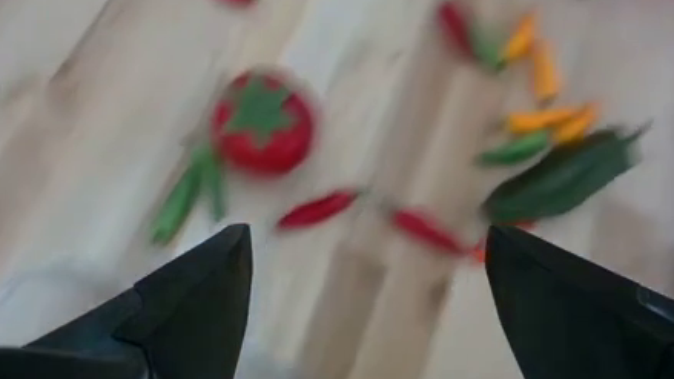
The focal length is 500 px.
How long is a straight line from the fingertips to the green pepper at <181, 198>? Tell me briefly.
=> The green pepper at <181, 198> sits 9.2 inches from the gripper's fingertips.
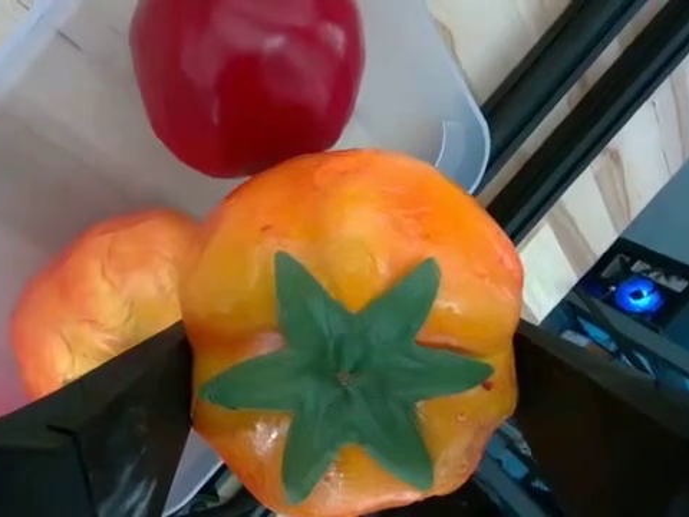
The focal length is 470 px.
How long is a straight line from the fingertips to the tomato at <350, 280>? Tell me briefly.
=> The tomato at <350, 280> sits 1.4 inches from the gripper's fingertips.
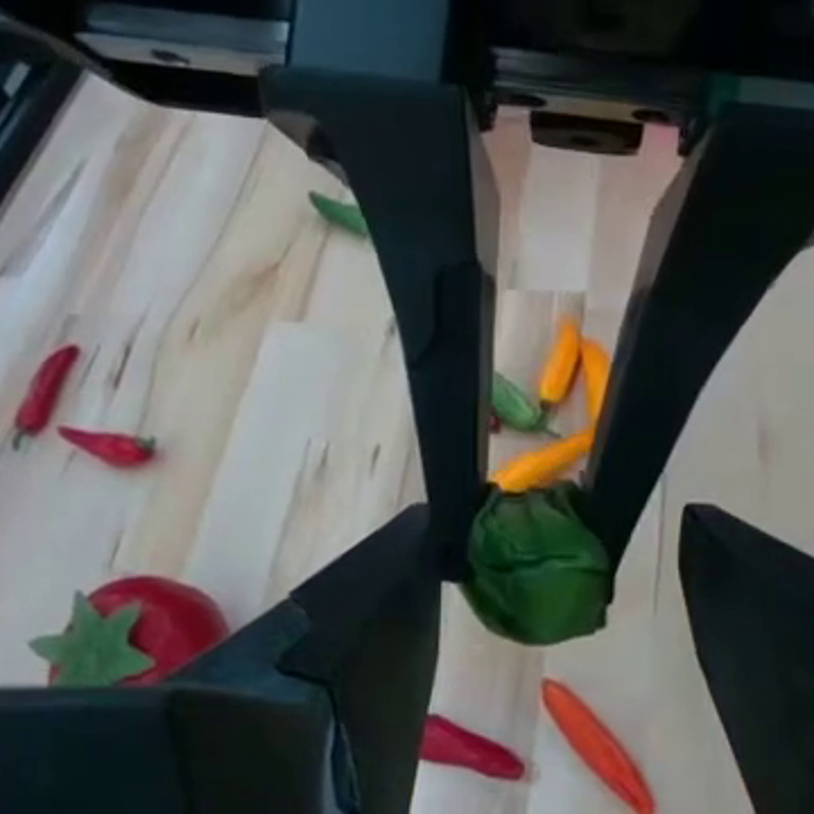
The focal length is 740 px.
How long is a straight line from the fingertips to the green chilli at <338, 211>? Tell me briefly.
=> The green chilli at <338, 211> sits 14.7 inches from the gripper's fingertips.
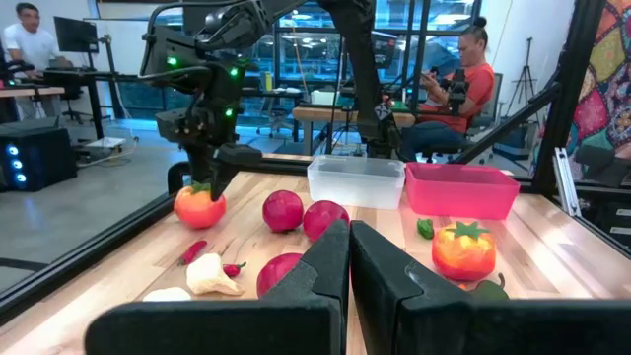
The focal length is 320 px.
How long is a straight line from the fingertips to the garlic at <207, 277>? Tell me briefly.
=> The garlic at <207, 277> sits 11.4 inches from the gripper's fingertips.
